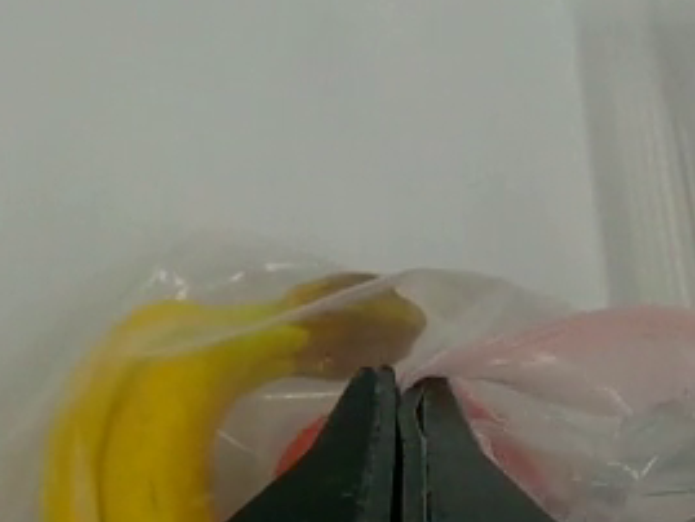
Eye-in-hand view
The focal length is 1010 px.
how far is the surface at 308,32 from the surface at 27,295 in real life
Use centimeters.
~16.6 centimeters
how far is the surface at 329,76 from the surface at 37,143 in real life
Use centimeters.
~12.3 centimeters
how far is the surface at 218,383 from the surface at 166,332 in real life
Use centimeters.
~2.7 centimeters
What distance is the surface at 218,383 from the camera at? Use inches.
~12.3 inches
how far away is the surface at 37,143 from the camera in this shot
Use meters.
~0.360 meters
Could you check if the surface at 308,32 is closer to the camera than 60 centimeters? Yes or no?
yes
